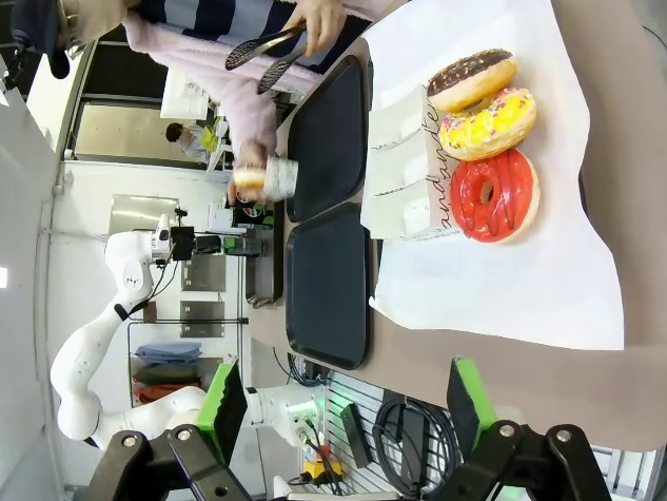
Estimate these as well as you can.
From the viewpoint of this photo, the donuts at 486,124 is 27.6 centimetres away.
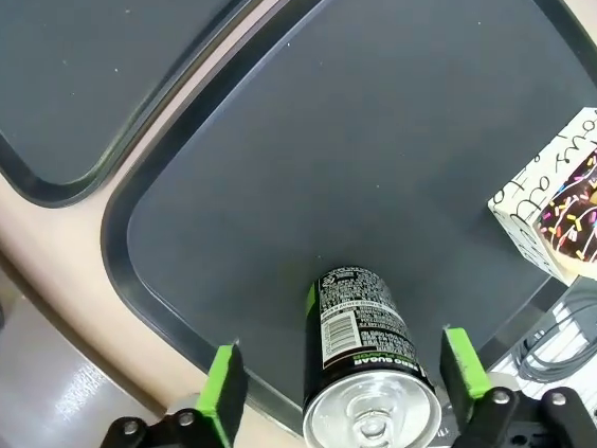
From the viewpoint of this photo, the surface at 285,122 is 21.2 centimetres away.
